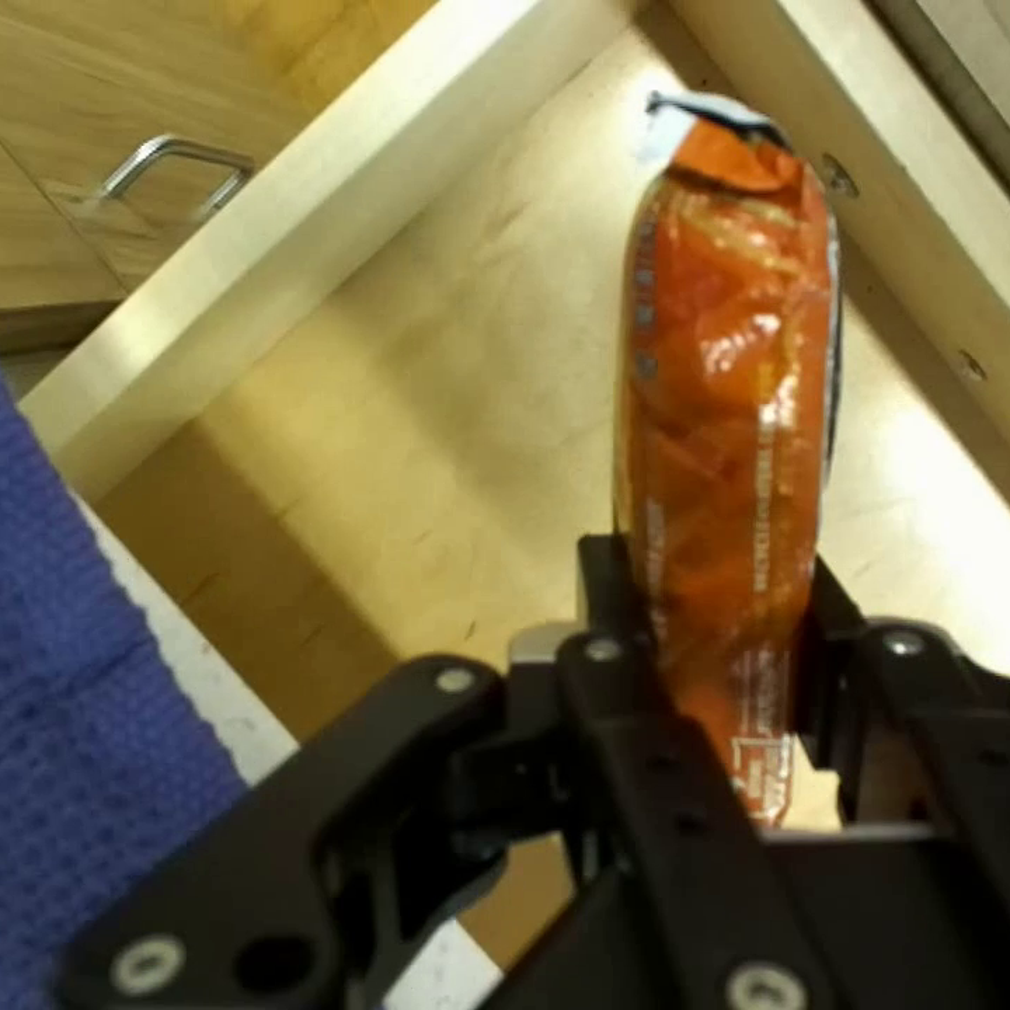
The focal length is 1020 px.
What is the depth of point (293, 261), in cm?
23.3
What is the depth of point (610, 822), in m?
0.093
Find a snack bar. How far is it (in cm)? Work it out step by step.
Position in the image: (725, 366)
Endpoints: (617, 452), (828, 466)
Apparent span = sqrt((828 - 617)**2 + (466 - 452)**2) = 211 px
Actual span ~ 2.8 cm
Depth = focal length * actual span / apparent span = 1020 * 2.8 / 211 = 13.5 cm
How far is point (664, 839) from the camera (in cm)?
8.5
